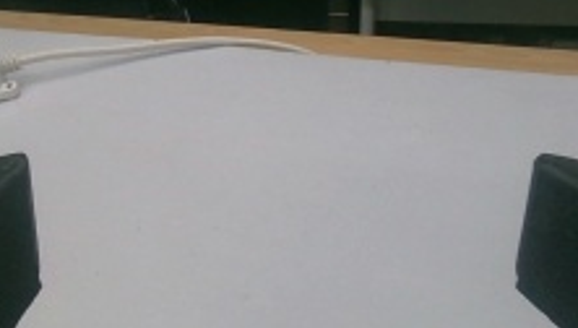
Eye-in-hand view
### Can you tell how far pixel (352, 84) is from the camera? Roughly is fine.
40 cm.

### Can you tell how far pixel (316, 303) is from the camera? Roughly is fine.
23 cm.

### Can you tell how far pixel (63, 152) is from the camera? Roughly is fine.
33 cm.

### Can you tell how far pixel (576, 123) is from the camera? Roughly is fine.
35 cm.

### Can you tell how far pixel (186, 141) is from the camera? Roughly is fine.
34 cm.

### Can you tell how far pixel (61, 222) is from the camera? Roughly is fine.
27 cm.

